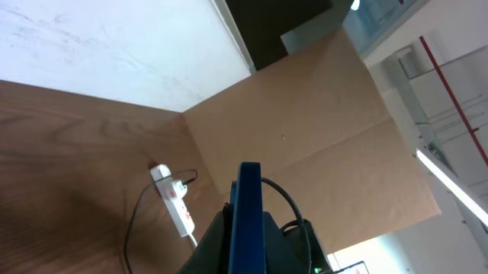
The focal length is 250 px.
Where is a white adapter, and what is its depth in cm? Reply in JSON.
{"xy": [171, 189], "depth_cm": 65.6}
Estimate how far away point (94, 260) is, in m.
0.409
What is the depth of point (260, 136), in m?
1.044
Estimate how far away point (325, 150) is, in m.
0.990
